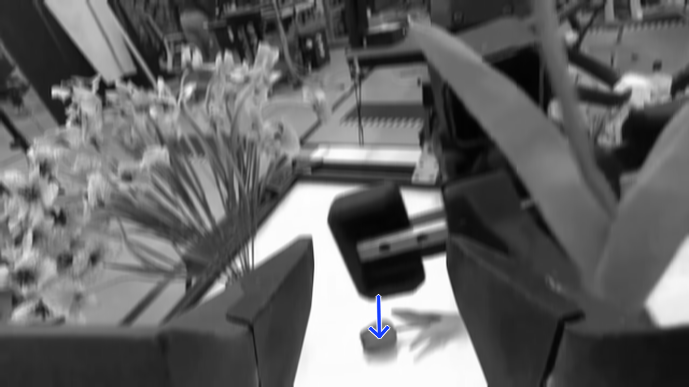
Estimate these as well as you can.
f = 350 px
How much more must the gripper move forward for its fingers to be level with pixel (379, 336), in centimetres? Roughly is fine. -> 26
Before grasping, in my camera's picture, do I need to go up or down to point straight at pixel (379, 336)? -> down
